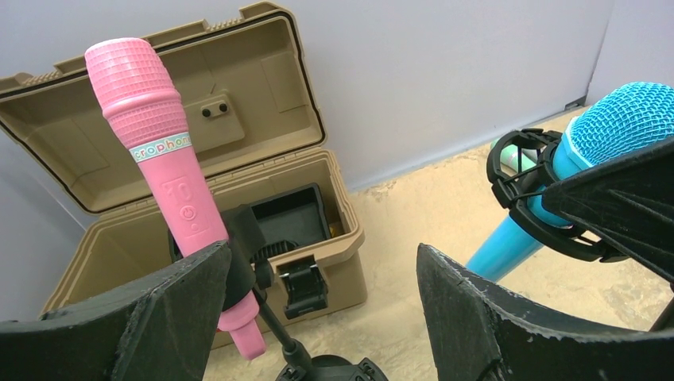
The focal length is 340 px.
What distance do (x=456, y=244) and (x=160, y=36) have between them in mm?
561

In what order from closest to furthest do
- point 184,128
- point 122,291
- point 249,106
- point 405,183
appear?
point 122,291
point 184,128
point 249,106
point 405,183

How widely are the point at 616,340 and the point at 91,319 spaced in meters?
0.087

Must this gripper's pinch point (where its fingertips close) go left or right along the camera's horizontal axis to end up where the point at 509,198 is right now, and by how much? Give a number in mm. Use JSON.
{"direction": "right", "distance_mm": 106}

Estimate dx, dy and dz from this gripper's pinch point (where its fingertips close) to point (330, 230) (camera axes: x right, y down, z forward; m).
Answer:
(-0.014, 0.044, 0.483)

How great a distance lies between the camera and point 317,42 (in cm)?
58.8

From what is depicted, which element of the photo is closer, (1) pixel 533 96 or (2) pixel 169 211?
(2) pixel 169 211

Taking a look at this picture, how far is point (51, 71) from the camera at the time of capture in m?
0.503

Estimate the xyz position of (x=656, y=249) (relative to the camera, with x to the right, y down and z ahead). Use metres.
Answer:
(0.129, 0.023, 0.139)

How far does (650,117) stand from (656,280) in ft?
1.551

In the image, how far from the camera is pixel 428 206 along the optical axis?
692mm

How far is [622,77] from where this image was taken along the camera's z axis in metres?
0.763

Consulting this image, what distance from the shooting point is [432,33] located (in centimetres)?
64.1

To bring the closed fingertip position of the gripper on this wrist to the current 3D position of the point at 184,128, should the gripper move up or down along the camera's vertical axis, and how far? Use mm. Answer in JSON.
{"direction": "up", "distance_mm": 67}

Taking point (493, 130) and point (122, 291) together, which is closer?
point (122, 291)

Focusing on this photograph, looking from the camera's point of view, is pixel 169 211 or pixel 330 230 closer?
pixel 169 211

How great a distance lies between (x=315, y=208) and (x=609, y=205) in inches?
20.16

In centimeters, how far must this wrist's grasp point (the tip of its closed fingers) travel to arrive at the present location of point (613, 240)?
13.1

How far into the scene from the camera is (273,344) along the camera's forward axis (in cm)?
53.7

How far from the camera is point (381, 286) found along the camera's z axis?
0.574 meters

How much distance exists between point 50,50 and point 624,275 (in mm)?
899

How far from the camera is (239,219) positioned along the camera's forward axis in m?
0.281

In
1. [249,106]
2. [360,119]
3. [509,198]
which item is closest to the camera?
[509,198]

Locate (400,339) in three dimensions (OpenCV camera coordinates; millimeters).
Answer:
(85, 214, 499)

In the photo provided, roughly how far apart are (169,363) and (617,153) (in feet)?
0.678

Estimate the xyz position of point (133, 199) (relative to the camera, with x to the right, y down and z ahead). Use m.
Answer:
(-0.371, 0.011, 0.601)

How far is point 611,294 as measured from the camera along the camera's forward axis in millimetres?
479
